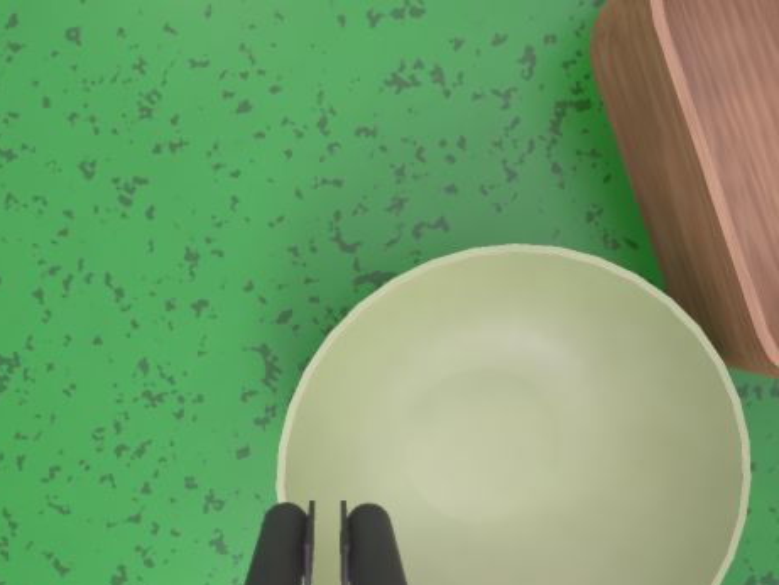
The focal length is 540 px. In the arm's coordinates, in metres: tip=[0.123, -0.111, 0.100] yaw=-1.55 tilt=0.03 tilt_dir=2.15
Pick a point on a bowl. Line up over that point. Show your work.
Bowl: at (524, 452)
Spot straight below the gripper: (336, 393)
Gap right in the picture ≈ 0.091 m
Gap up in the picture ≈ -0.031 m
Picture right, in the arm's axes = (cos(yaw), sin(yaw)) = (cos(-1.55), sin(-1.55)) = (0.021, -1.000)
Picture up, in the arm's axes = (-sin(yaw), cos(yaw)) = (1.000, 0.021)
Move = gap right × picture right + gap up × picture up = 0.091 × (0.021, -1.000) + (-0.031) × (1.000, 0.021) = (-0.029, -0.092) m
Goal = tip + move = (0.123, -0.111) + (-0.029, -0.092) = (0.094, -0.203) m
Distance to move = √((-0.029)² + (-0.092)²) = 0.096 m
Already lined up (within 0.02 m)? 0.096 ≥ 0.02, so no
